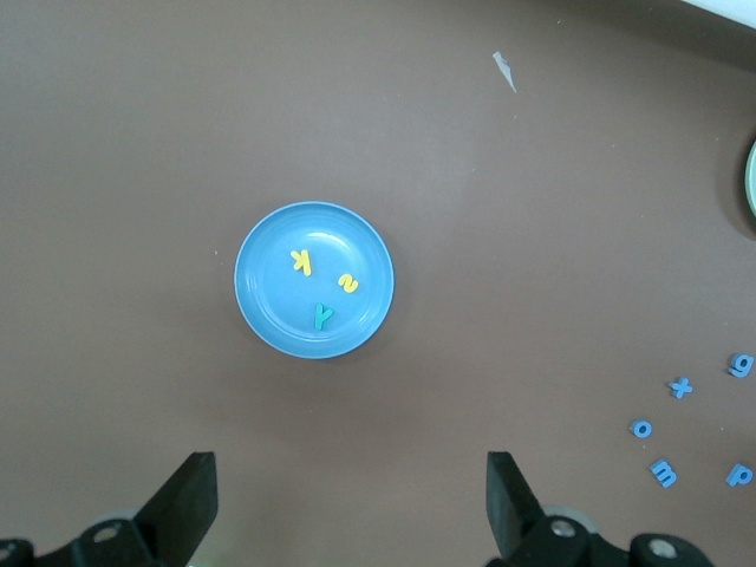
the blue plate located at column 315, row 301 depth (from camera):
0.60 m.
left/right shift for the blue plate located at column 315, row 301:
Left 0.08 m.
